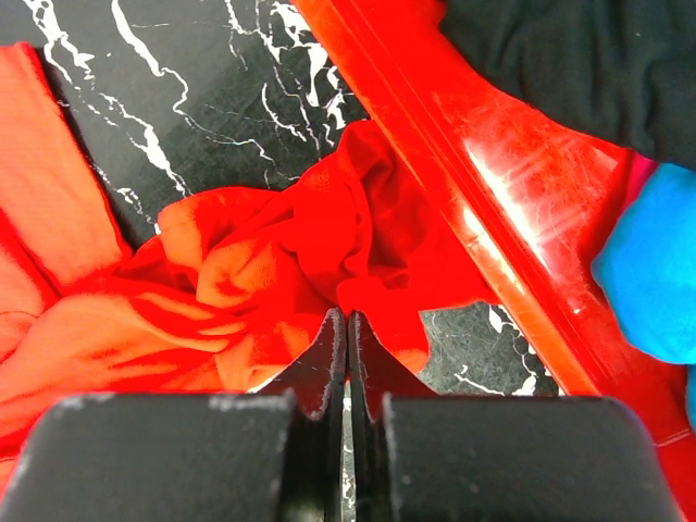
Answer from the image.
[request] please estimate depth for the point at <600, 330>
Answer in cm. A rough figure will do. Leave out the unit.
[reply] 26
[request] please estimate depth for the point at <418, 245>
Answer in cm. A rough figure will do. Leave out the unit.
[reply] 25
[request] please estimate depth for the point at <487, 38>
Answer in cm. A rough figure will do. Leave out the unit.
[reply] 20
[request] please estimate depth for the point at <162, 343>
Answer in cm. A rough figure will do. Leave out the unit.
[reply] 28
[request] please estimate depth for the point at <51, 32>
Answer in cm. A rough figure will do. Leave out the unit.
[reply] 26
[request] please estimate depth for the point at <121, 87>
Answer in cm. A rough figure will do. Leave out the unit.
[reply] 27
